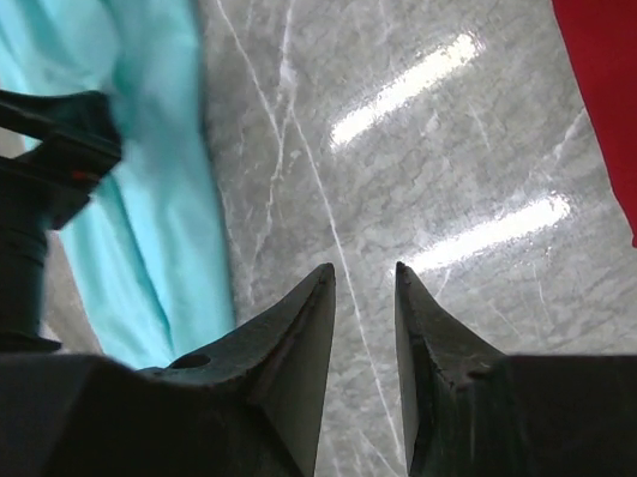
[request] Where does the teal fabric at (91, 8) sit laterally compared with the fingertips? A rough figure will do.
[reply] Left: 22 cm
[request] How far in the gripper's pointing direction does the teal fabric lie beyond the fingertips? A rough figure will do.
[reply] About 26 cm
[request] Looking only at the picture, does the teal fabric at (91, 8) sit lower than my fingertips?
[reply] No
